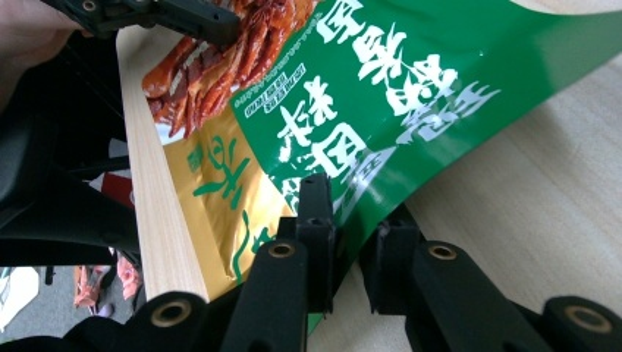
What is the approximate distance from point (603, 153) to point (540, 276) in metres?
0.039

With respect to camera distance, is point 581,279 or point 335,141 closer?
point 581,279

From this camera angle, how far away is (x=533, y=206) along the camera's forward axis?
0.095 meters

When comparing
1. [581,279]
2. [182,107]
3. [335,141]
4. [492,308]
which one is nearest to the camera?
[492,308]

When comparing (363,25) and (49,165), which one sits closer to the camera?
(363,25)

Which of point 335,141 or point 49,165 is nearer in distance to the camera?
point 335,141

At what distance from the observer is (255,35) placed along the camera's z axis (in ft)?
0.576

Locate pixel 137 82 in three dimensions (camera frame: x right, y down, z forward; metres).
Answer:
(-0.140, -0.075, 0.255)

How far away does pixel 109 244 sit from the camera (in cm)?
38.5

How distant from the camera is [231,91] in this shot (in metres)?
0.170

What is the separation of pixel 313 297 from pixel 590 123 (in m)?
0.094

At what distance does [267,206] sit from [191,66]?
12.0 centimetres

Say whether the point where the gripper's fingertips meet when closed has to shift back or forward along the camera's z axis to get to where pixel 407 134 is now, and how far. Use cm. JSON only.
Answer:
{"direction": "back", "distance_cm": 2.8}

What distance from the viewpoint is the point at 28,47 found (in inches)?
8.20

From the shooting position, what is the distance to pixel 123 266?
1.198 metres

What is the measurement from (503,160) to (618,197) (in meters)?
0.029

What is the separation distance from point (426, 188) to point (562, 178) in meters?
0.039

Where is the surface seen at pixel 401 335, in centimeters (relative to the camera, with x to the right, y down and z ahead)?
(3.0, 5.3, 10.5)

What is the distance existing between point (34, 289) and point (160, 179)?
1.872m

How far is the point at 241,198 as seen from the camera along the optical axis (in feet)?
0.480

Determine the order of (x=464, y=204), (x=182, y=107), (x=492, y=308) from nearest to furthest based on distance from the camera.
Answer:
(x=492, y=308), (x=464, y=204), (x=182, y=107)

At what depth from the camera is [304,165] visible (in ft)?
0.433

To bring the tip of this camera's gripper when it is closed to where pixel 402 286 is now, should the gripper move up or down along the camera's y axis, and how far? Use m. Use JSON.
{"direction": "down", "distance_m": 0.019}

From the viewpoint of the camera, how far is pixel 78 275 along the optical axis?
1366 mm

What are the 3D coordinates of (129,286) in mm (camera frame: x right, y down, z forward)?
(-642, 394, 1125)

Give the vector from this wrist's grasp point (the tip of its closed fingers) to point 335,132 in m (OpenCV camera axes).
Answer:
(0.001, -0.024, 0.015)

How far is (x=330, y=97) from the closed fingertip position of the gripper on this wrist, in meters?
0.044
